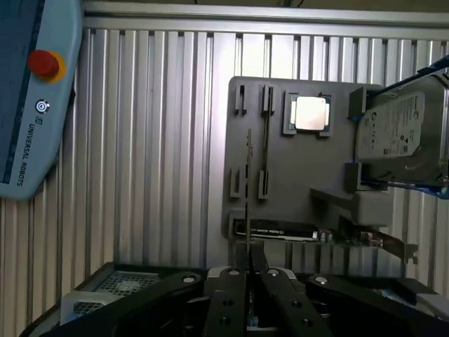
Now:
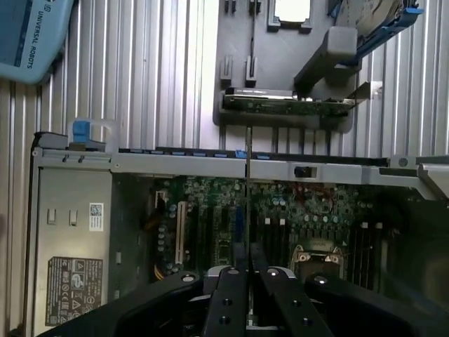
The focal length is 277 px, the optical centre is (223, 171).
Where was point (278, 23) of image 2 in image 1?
[294, 130]
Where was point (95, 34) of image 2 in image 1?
[91, 137]
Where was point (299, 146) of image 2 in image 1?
[315, 260]
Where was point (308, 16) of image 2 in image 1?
[327, 123]
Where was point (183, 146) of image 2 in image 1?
[189, 261]
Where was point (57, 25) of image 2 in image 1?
[50, 139]
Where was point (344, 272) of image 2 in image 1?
out of view
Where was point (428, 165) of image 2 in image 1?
out of view
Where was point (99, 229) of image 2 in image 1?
out of view
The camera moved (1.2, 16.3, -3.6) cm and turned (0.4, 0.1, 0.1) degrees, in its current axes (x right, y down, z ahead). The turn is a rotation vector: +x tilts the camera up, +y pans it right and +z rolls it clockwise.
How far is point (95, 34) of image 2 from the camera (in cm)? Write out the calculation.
Match in image 1: (91, 137)
Lens distortion: small
With the camera's turn undone = (91, 137) rotated by (-0.4, -0.1, -0.1) degrees = (90, 139)
Parallax in y = 139 - 34 = 105 px
Pixels from centre = 139 - 171 = -32 px
Depth = (focal length × move down - pixels from centre × move ahead) / parallax = (277 × 16.3 - (-32) × (-3.6)) / 105 = (4515.1 - 115.2) / 105 = 4399.9 / 105 = 41.9 cm
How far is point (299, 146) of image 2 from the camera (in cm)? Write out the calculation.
Match in image 1: (315, 260)
Lens distortion: small
With the camera's turn undone = (315, 260) rotated by (-0.4, -0.1, -0.1) degrees = (315, 262)
Parallax in y = 262 - 146 = 116 px
Pixels from centre = 262 - 171 = 91 px
Depth = (focal length × move down - pixels from centre × move ahead) / parallax = (277 × 16.3 - 91 × (-3.6)) / 116 = (4515.1 - (-327.6)) / 116 = 4842.7 / 116 = 41.7 cm
